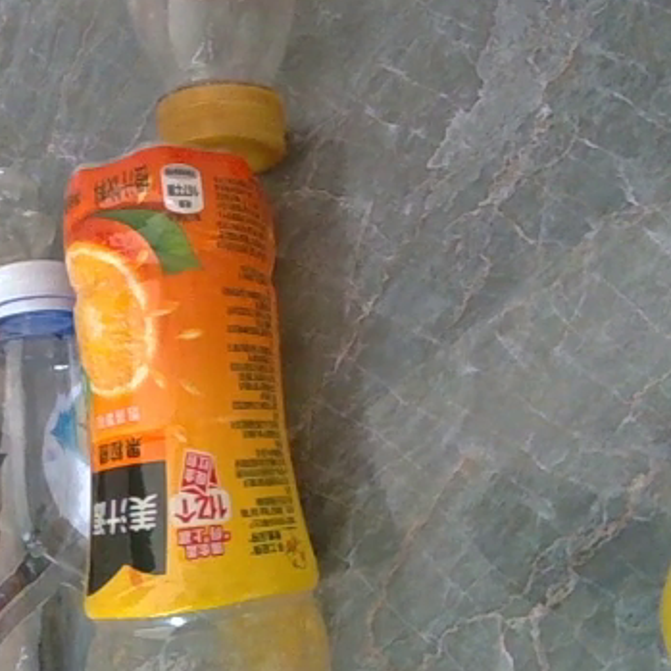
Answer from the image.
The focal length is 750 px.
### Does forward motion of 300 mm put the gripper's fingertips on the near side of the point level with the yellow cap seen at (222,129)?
no

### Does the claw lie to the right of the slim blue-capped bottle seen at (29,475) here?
yes

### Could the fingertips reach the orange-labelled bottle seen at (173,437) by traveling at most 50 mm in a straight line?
no

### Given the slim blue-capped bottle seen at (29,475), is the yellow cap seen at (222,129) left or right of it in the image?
right

